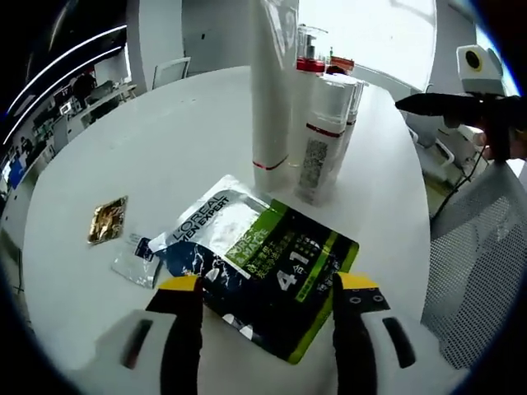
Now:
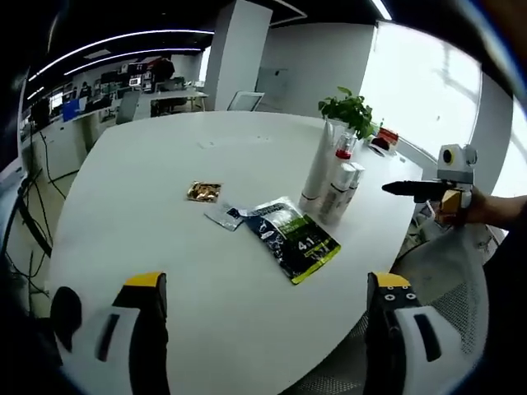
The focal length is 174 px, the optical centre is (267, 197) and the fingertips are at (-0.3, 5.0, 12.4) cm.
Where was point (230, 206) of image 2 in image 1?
[139, 237]
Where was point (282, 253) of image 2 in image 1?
[248, 316]
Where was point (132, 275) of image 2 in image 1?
out of view
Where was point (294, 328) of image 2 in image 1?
out of view
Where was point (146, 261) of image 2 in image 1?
out of view
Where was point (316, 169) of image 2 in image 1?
[265, 102]
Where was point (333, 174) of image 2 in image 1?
[306, 105]
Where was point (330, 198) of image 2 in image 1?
[315, 155]
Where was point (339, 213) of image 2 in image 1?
[334, 176]
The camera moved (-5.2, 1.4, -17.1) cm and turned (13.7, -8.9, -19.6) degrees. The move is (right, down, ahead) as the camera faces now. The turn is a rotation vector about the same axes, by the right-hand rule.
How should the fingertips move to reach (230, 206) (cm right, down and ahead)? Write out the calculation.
In image 1: (139, 237)
Lens distortion: too large to triangulate
Depth ≈ 32.5 cm
Right of the camera = (x − centre x) × depth ÷ focal length = (230 − 267) × 32.5 ÷ 174 = -6.9 cm
Down from the camera = (y − centre y) × depth ÷ focal length = (206 − 197) × 32.5 ÷ 174 = 1.7 cm
Offset = (right, down, depth) − fingertips = (-6.9, 1.7, 32.5) − (-0.3, 5.0, 12.4) = (-6.6, -3.3, 20.1) cm
Is that point where the fingertips would close? no
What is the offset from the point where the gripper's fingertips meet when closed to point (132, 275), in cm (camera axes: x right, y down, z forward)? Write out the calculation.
In image 1: out of view, so can't triangulate
Depth ≈ 17.0 cm
Right of the camera ≈ -19.0 cm
Down from the camera ≈ 11.0 cm
Offset = (right, down, depth) − fingertips = (-19.0, 11.0, 17.0) − (-0.3, 5.0, 12.4) = (-18.7, 6.0, 4.6) cm
Is that point where the fingertips would close? no
